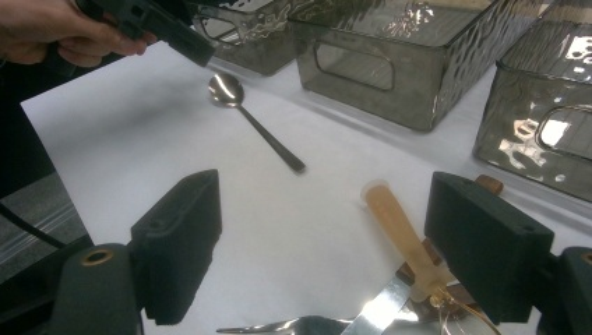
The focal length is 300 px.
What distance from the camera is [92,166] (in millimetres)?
305

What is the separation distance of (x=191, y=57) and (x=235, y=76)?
9.1 centimetres

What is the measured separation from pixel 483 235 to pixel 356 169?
0.171 metres

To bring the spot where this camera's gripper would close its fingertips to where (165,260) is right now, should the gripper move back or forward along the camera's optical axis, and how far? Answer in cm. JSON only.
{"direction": "back", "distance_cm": 4.7}

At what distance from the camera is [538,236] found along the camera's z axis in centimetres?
6.2

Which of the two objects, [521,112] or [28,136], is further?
[28,136]

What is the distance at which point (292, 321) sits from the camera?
169 millimetres

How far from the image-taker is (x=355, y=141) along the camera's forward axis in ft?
0.867

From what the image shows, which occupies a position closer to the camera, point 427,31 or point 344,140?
point 344,140

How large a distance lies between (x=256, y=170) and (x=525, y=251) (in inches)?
8.43

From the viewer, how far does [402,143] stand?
9.97 inches

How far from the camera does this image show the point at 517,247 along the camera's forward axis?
0.063 metres

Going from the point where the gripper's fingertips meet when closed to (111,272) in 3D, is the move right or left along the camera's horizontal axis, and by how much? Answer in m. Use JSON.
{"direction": "left", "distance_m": 0.044}

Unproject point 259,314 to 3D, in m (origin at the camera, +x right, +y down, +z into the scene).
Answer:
(-0.021, 0.086, 0.177)

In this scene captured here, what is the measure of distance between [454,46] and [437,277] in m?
0.155

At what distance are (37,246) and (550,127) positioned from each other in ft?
4.673

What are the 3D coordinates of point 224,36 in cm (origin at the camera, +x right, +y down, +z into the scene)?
(-9.1, -16.6, 38.4)

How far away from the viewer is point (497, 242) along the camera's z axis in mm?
68

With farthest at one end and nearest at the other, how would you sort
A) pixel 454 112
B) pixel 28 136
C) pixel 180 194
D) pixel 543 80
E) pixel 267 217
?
pixel 28 136 > pixel 454 112 > pixel 267 217 > pixel 543 80 > pixel 180 194

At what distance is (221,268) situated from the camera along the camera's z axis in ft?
0.661

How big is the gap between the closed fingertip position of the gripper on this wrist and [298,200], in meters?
0.120

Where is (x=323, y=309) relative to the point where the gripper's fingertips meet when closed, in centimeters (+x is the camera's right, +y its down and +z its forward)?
(0.7, 7.4, 6.0)

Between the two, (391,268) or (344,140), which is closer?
(391,268)

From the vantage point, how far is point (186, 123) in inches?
12.99

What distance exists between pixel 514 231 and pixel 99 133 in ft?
1.301

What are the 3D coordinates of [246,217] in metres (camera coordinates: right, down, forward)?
(-0.037, 0.037, 0.228)

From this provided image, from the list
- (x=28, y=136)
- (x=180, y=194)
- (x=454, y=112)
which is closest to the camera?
(x=180, y=194)
